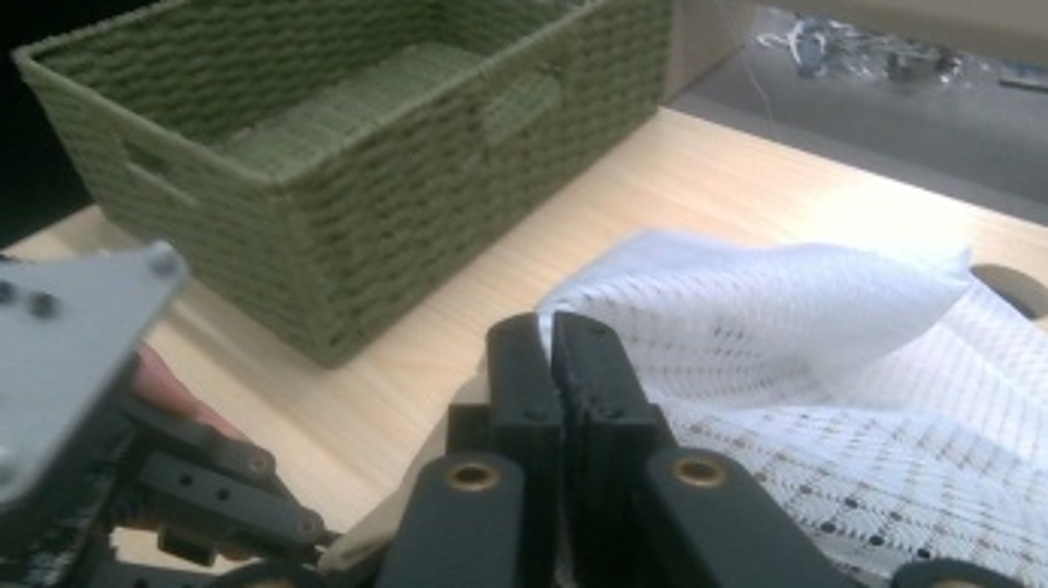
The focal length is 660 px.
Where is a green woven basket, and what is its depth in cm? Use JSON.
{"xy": [322, 119], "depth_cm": 55.7}
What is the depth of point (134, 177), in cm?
39.5
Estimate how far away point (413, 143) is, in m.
0.339
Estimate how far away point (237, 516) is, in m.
0.171
